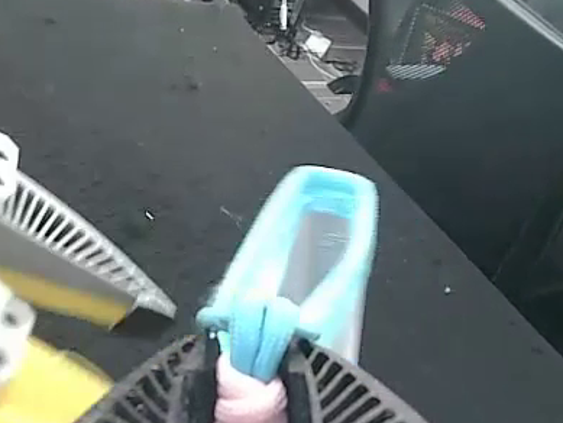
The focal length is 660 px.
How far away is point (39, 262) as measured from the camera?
18.4cm

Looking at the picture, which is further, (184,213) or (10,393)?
(184,213)

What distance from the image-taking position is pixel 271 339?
0.12m

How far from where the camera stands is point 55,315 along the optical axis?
37.3cm

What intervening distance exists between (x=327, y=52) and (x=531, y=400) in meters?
1.65

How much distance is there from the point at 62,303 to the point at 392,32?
662 millimetres

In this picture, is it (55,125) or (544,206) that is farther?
(544,206)

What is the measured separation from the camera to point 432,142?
76.6 centimetres

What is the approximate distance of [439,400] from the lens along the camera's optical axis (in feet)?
1.39

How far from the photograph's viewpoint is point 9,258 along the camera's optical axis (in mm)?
179

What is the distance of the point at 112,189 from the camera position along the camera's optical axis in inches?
18.61

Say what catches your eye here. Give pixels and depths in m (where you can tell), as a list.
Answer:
- dark chair [488,112]: 0.685 m
- pouch [322,235]

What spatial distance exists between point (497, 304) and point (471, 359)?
2.85 inches

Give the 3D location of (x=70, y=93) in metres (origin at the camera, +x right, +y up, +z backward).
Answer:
(-0.171, 0.095, -0.540)

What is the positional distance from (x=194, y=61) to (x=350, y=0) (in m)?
1.76

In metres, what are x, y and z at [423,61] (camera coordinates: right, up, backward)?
(0.161, 0.170, -0.750)

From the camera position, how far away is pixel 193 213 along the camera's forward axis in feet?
1.57
